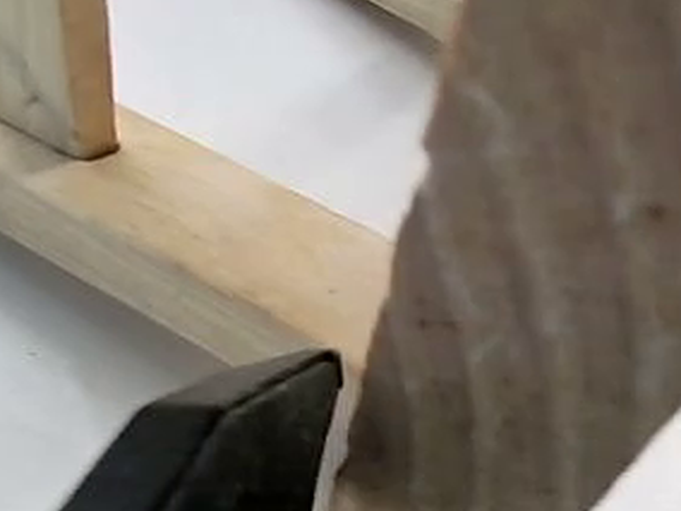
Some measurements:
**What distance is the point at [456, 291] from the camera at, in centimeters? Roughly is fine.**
I'd say 8 centimeters.

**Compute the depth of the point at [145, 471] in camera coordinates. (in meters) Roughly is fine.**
I'd estimate 0.07 meters.

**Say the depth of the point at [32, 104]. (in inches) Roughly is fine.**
It's about 7 inches away.

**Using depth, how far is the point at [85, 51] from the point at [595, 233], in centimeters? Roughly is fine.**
About 12 centimeters.

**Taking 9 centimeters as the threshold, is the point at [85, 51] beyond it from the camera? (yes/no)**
Yes

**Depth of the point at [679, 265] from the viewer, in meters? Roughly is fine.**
The point at [679, 265] sits about 0.06 meters away.

